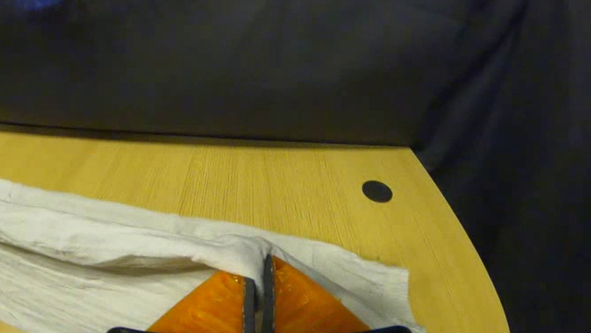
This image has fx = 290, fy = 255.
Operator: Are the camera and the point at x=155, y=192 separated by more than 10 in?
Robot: Yep
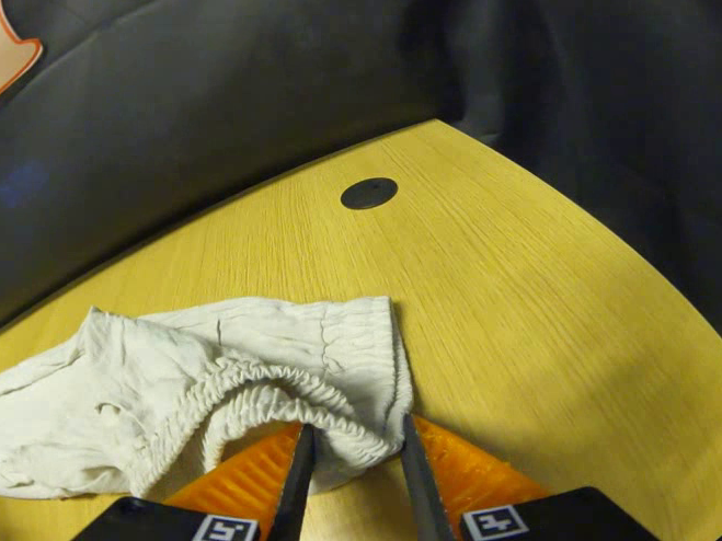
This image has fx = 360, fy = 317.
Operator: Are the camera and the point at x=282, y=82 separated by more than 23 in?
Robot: Nope
